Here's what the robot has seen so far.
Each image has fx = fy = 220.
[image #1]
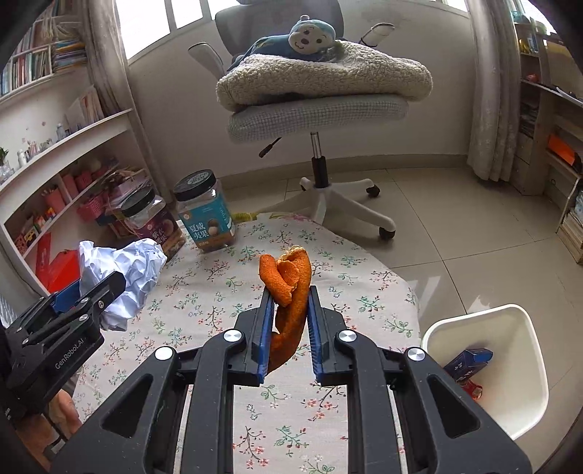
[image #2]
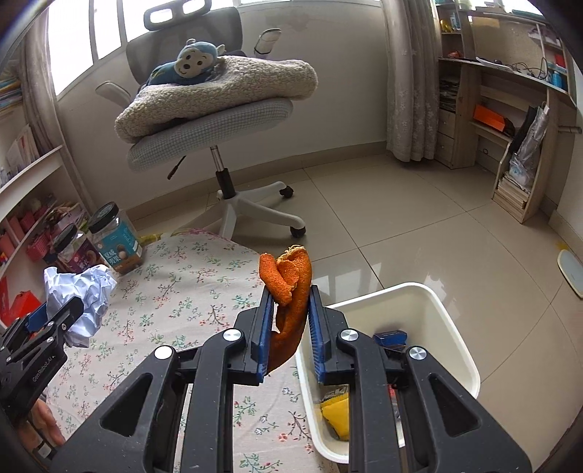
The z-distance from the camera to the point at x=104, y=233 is 14.6 in.
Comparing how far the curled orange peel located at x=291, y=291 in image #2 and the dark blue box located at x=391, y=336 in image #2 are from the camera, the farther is the dark blue box.
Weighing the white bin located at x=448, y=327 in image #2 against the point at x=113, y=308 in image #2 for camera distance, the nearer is the white bin located at x=448, y=327 in image #2.
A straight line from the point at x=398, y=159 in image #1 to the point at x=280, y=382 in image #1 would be 52.1 in long.
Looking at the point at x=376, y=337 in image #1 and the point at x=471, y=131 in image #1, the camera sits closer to the point at x=376, y=337 in image #1.
